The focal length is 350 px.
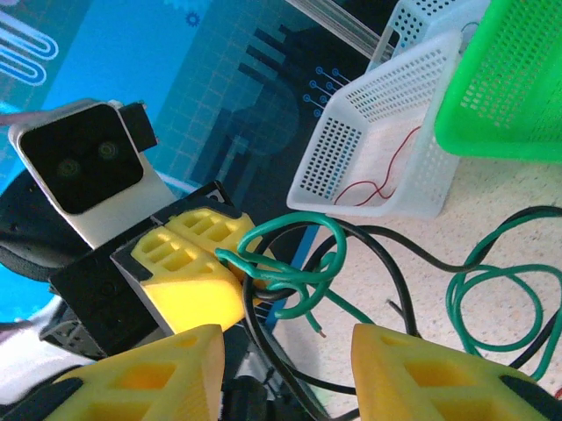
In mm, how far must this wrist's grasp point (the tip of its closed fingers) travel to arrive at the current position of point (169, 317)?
52

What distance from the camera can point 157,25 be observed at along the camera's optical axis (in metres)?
0.69

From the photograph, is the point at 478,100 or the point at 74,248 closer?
the point at 74,248

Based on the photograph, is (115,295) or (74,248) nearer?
(115,295)

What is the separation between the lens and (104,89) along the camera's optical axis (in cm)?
67.3

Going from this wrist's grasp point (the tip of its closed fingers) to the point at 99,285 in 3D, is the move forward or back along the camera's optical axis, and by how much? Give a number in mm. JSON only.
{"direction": "forward", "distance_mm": 67}

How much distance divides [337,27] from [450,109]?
52.6cm

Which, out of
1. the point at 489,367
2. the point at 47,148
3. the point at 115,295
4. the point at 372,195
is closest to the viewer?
the point at 489,367

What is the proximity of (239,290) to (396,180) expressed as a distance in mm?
511

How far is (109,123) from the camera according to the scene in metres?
0.15

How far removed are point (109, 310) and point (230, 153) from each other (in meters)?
0.63

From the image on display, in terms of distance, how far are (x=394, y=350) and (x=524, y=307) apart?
0.33m

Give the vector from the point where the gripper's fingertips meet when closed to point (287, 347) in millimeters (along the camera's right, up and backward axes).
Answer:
(9, -229, -581)

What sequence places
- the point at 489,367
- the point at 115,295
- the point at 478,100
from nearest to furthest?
the point at 489,367, the point at 115,295, the point at 478,100

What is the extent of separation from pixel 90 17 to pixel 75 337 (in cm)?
64.7

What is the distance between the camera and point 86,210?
0.520 feet

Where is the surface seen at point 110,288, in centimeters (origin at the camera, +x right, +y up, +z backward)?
(-8.2, -3.5, -16.3)

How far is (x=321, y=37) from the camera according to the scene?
0.81 metres

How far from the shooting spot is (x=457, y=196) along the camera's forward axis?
45.2cm

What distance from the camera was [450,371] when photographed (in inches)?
2.71

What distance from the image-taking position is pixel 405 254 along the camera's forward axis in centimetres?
49.3

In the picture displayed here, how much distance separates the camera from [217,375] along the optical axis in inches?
3.39

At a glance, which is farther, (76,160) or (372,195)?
(372,195)

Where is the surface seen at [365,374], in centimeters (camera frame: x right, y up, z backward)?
(1.9, -3.7, -7.9)

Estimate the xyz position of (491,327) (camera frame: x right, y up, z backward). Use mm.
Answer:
(211, -115, -344)

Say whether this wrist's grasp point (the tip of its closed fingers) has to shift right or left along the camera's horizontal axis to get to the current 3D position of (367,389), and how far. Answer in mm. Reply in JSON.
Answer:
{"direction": "right", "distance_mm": 18}

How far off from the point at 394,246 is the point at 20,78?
2.389 feet
